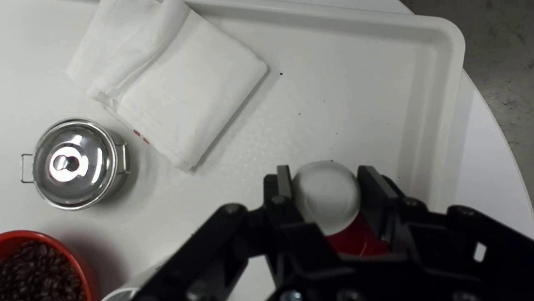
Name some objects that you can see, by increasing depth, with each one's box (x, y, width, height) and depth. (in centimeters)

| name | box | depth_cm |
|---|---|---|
| white cup | [292, 161, 68, 75] | 15.6 |
| small metal pot | [21, 118, 109, 92] | 31.9 |
| white plastic tray | [0, 0, 464, 293] | 32.6 |
| white folded napkin | [66, 0, 201, 170] | 33.1 |

